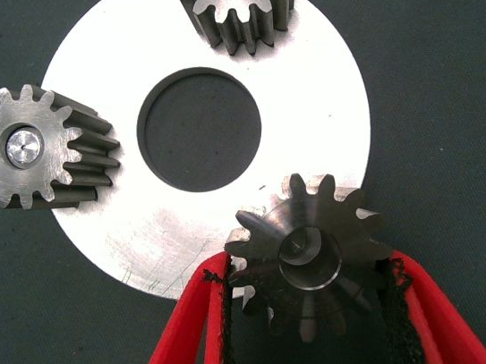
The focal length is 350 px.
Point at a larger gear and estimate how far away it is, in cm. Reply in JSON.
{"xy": [311, 254], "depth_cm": 9.2}
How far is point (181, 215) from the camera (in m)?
0.141
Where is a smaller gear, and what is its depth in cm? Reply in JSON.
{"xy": [48, 144], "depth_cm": 11.6}
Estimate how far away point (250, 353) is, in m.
0.144
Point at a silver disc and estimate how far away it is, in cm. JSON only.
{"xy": [149, 232], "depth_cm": 14.1}
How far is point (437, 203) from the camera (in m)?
0.146
